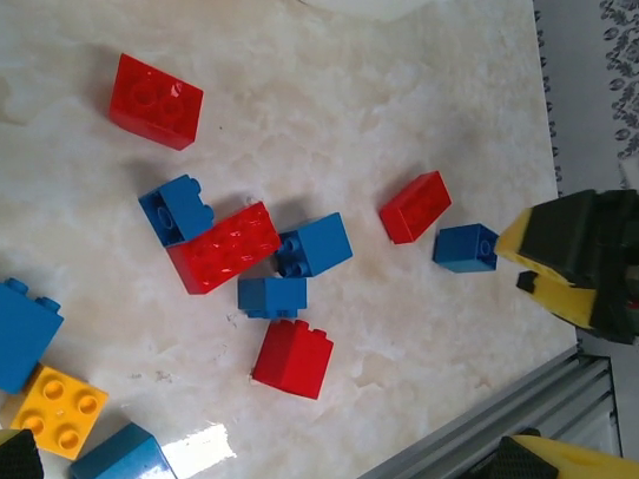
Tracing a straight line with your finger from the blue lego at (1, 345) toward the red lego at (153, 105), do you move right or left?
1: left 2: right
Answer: 2: right
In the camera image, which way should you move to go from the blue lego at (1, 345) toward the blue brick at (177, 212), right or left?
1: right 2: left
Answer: 1: right
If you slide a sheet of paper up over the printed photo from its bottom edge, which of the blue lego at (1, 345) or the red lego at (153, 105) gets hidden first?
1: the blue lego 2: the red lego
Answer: 1: the blue lego
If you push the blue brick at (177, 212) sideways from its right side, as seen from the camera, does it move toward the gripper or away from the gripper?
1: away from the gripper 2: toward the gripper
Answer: 1: away from the gripper
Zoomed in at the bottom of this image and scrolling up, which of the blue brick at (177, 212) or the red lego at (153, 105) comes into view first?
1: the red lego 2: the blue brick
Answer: 2: the blue brick
